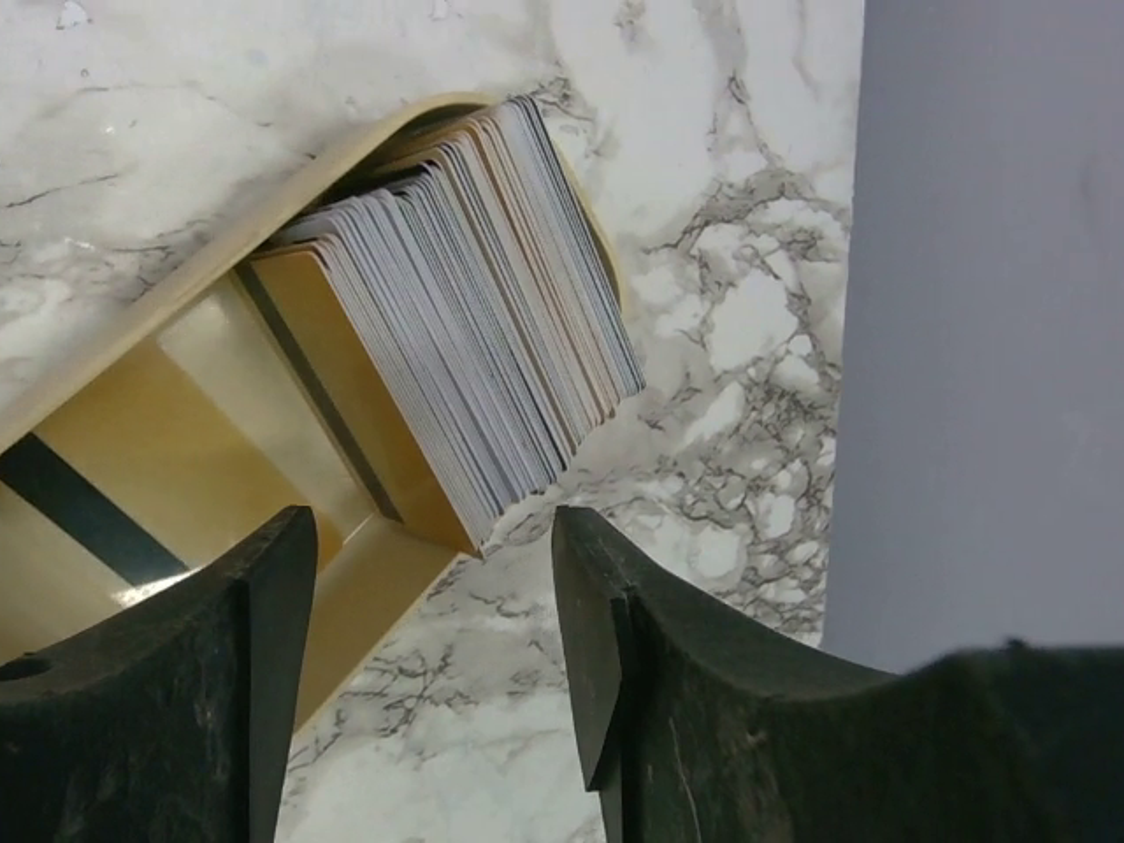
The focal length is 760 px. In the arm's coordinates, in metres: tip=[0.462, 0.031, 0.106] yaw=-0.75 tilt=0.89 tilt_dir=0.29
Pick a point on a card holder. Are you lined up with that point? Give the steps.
Card holder: at (215, 417)
Spot straight below the gripper: (290, 456)
Gap right in the image ~ -0.020 m
Gap up in the image ~ 0.013 m
Image right, in the arm's axes = (cos(yaw), sin(yaw)) = (cos(-0.75), sin(-0.75)) = (0.732, -0.682)
Image up, in the arm's axes = (-sin(yaw), cos(yaw)) = (0.682, 0.732)
Move = gap right * image right + gap up * image up = -0.020 * (0.732, -0.682) + 0.013 * (0.682, 0.732) = (-0.006, 0.023) m
Goal = tip + move = (0.462, 0.031) + (-0.006, 0.023) = (0.456, 0.054) m
Distance to move = sqrt((-0.006)**2 + 0.023**2) = 0.024 m
Lined up (within 0.02 m)? 0.024 >= 0.02, so no
